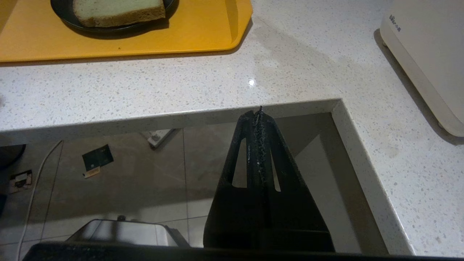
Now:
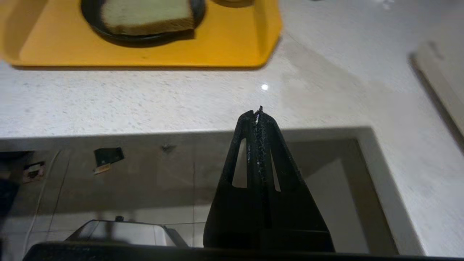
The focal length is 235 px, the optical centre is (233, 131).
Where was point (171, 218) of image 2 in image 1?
[166, 215]
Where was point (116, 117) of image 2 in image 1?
[94, 106]
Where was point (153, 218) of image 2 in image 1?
[148, 216]
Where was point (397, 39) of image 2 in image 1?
[363, 17]
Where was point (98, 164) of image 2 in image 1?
[87, 168]
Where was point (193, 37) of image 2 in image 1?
[167, 26]
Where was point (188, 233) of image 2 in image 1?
[183, 229]
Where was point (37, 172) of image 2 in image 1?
[24, 181]
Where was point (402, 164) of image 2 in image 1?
[370, 130]
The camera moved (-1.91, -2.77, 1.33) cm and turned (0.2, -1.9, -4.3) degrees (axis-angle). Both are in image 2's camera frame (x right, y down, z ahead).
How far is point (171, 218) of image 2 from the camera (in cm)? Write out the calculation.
Same point in image 1: (166, 215)
Lens distortion: small
With the camera's turn undone = (166, 215) rotated by (-0.2, 1.9, 4.3) degrees = (168, 210)
Parallax in y = 210 − 218 = -8 px, too small to triangulate
Estimated depth ≈ 96.8 cm
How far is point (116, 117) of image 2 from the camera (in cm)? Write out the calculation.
Same point in image 1: (94, 106)
Lens distortion: small
With the camera's turn undone = (94, 106) rotated by (-0.2, 1.9, 4.3) degrees = (107, 97)
Parallax in y = 97 − 117 = -20 px
Pixels from centre = 97 − 131 = -34 px
Depth = (focal length × move down − pixels from centre × move ahead) / parallax = (235 × (-2.77) − (-34) × 1.33) / (-20) = (-650.95 − (-45.22)) / (-20) = -605.73 / (-20) = 30.3 cm
